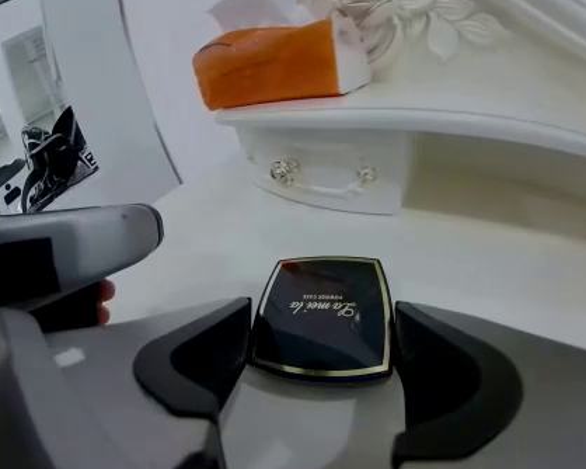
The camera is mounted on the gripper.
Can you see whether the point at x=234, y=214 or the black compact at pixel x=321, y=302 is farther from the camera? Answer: the point at x=234, y=214
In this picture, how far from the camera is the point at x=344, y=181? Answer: 15.4 cm or so.
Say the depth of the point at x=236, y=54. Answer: 13.8 cm or so.
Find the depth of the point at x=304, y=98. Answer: Maybe 14.3 cm.
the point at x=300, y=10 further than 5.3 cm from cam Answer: yes
